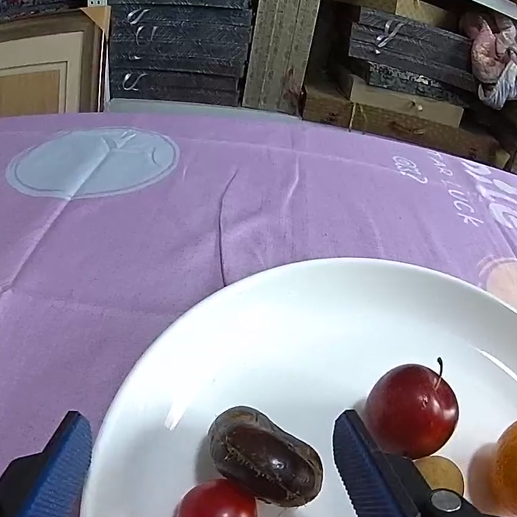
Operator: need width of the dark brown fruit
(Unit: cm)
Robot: Approx. 2.3 centimetres
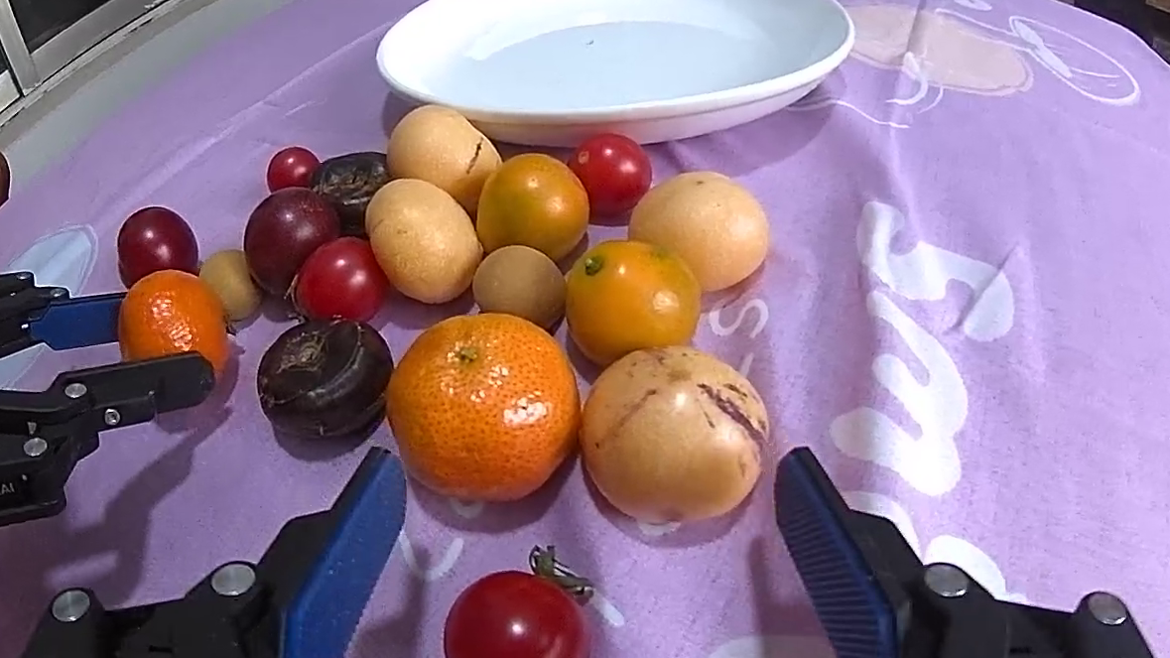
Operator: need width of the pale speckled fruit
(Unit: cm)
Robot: Approx. 4.5 centimetres
